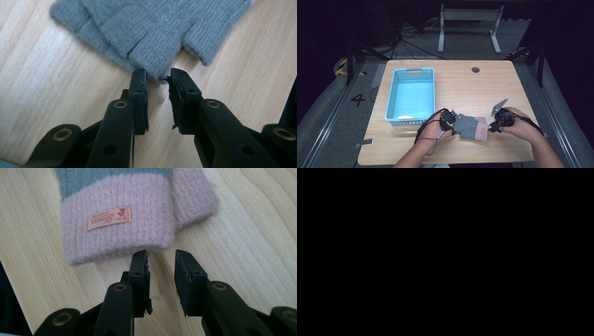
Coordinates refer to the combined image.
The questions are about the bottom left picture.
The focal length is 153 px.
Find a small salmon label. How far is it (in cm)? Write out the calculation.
Position in the image: (109, 219)
Endpoints: (88, 222), (130, 213)
Size in the image = sqrt((130 - 88)^2 + (222 - 213)^2) = 43 px
Real size: about 3.0 cm
Depth = focal length * real size / size in the image = 153 * 3.0 / 43 = 10.7 cm
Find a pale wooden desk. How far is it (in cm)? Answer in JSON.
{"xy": [244, 237], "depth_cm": 12.2}
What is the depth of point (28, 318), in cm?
13.7
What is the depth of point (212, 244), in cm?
12.4
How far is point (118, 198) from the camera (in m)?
0.104
